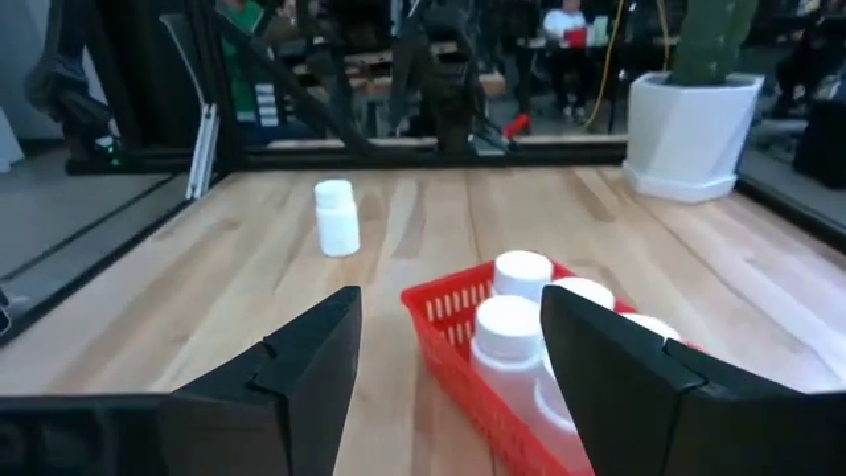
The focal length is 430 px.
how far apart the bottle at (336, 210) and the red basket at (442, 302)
about 17.2 centimetres

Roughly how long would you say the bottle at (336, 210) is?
about 7.6 centimetres

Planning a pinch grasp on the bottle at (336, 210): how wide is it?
about 3.9 centimetres

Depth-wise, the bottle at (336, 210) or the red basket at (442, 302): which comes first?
the red basket

